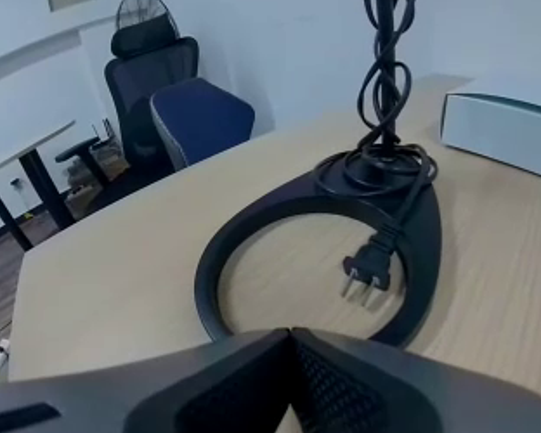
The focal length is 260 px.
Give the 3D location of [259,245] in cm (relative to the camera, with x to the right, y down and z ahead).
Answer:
(-0.8, 2.1, 18.9)

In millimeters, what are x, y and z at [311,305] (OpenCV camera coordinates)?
(22, 50, 142)

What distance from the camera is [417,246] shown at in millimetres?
142

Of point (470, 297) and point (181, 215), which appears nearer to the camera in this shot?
point (470, 297)

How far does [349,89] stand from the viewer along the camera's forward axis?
3.054ft

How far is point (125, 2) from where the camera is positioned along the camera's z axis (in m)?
1.685

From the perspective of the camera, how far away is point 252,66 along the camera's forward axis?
132.6 cm

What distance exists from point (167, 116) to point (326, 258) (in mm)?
649

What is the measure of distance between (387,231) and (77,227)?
31.9 centimetres

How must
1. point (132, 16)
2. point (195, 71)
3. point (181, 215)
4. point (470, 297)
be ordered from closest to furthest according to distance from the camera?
1. point (470, 297)
2. point (181, 215)
3. point (195, 71)
4. point (132, 16)

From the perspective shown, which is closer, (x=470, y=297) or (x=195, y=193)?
(x=470, y=297)

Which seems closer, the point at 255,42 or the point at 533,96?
the point at 533,96

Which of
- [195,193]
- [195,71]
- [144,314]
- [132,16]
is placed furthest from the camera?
[132,16]

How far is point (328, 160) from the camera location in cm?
22.7

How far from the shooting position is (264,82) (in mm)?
1318

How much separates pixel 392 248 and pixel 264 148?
243mm

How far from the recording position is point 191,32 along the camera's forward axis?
1623 millimetres

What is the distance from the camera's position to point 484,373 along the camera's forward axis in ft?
0.288

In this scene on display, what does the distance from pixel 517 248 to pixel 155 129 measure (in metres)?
1.357

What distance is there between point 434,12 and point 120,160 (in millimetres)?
2486

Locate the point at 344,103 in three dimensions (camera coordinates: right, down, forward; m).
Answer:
(0.297, -0.467, 0.989)

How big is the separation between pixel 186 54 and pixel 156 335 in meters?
1.255

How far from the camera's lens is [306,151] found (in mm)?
313
